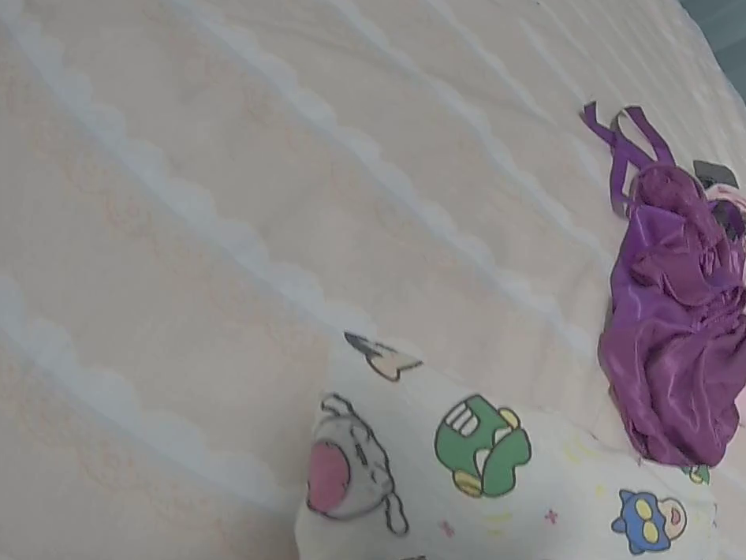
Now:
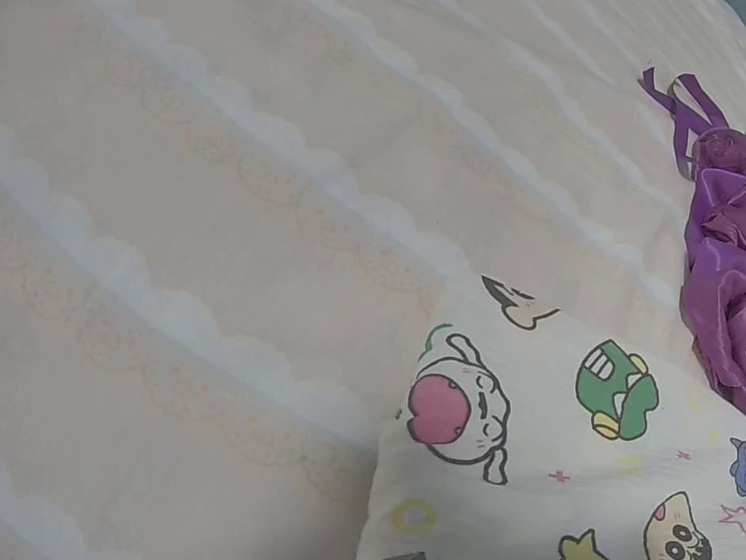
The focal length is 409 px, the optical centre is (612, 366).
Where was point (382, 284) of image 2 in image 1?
[290, 354]
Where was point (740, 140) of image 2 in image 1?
[680, 177]
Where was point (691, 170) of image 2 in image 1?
[626, 208]
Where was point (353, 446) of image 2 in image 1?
[264, 510]
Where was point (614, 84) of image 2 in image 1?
[551, 121]
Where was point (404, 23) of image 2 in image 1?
[329, 67]
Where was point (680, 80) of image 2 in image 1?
[627, 112]
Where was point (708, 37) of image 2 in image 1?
[667, 60]
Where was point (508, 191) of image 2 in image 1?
[421, 248]
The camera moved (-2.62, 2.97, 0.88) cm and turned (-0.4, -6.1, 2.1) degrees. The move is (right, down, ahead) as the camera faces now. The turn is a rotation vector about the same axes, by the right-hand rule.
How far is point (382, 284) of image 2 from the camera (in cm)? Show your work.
In image 1: (290, 354)
Lens distortion: too large to triangulate
Estimated depth ≈ 14.1 cm
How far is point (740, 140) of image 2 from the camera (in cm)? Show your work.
In image 1: (680, 177)
Lens distortion: too large to triangulate
Estimated depth ≈ 35.8 cm
